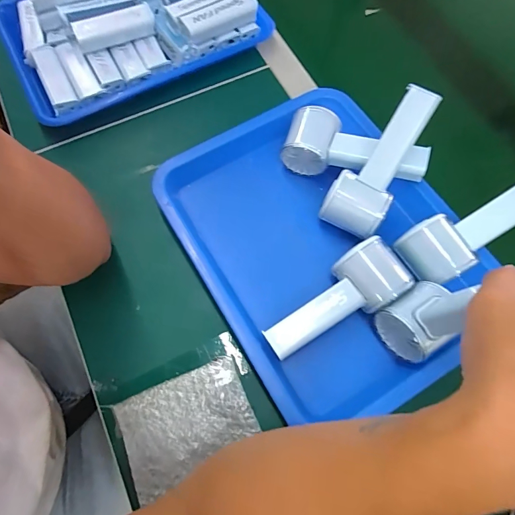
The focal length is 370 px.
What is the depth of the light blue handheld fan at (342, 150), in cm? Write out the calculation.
Edge pixels: (288, 132), (421, 180)
Real size ≈ 16.1 cm
Apparent size = √((421 − 288)² + (180 − 132)²) = 141 px
Depth = focal length × real size / apparent size = 370 × 16.1 / 141 = 42.2 cm
